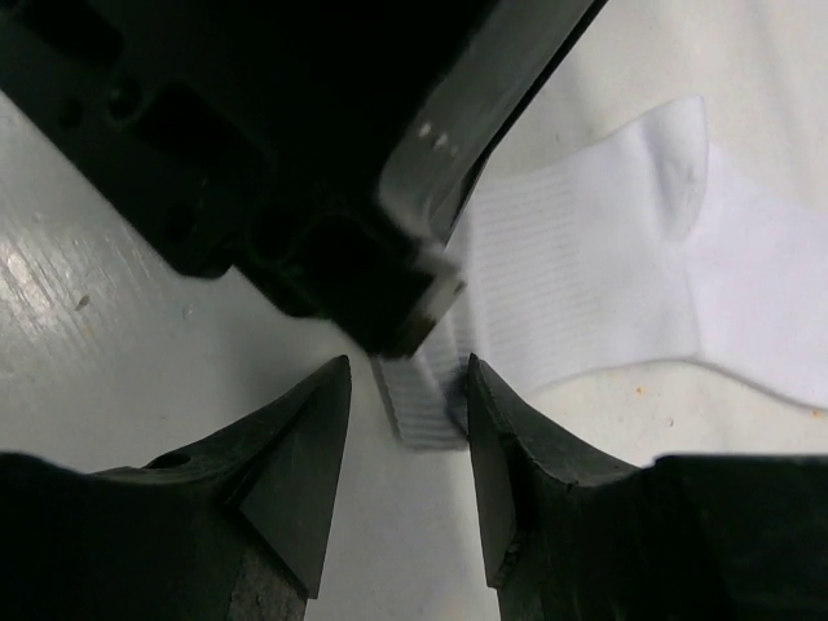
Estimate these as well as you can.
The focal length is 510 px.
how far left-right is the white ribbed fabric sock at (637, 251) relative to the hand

3.3 inches to the right

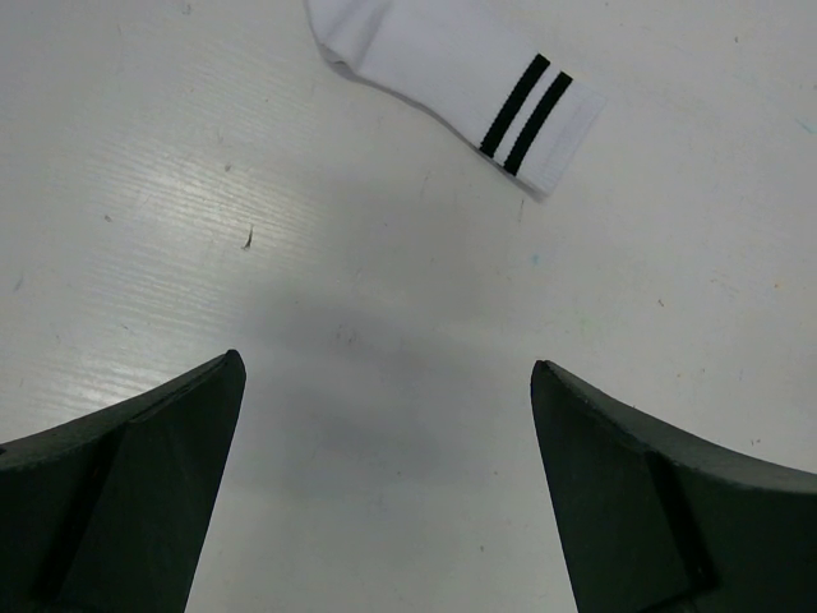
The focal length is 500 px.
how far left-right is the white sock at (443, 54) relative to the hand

1.0 inches to the right

